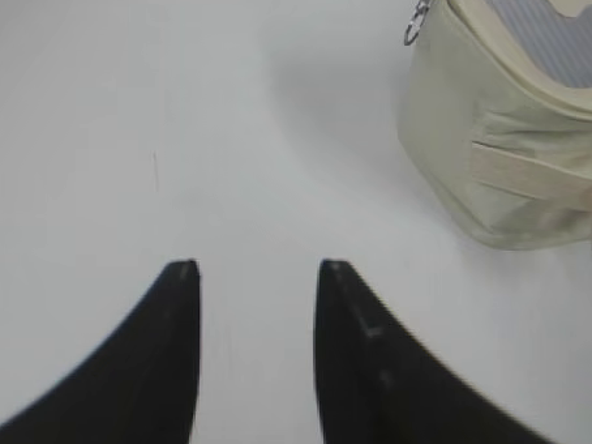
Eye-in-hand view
tool tip to the thin cream strap at x=527, y=176 along axis: 19 cm
left or right the thin cream strap at x=527, y=176: right
